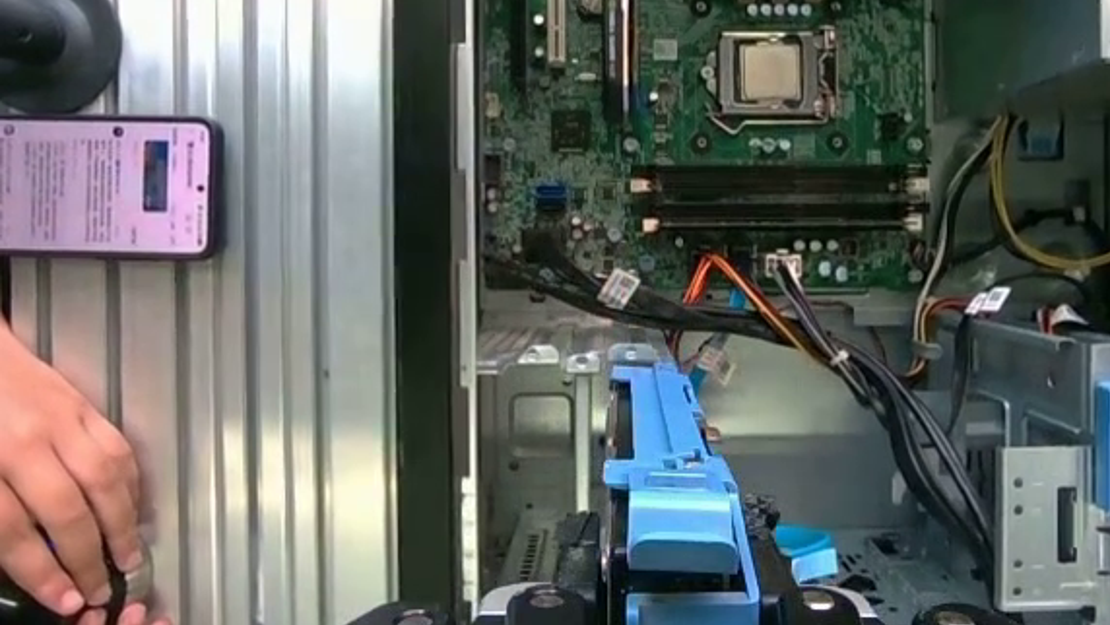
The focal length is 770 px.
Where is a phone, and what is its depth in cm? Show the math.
Pixel: (97, 187)
Opposite edges: (108, 258), (112, 116)
Apparent span = sqrt((112 - 108)**2 + (258 - 116)**2) = 142 px
Physical span ~ 7.8 cm
Distance from the camera = focal length * physical span / apparent span = 770 * 7.8 / 142 = 42.3 cm
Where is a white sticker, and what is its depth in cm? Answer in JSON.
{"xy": [623, 284], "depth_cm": 34.9}
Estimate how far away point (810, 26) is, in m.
0.421
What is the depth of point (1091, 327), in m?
0.360
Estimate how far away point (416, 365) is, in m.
0.263
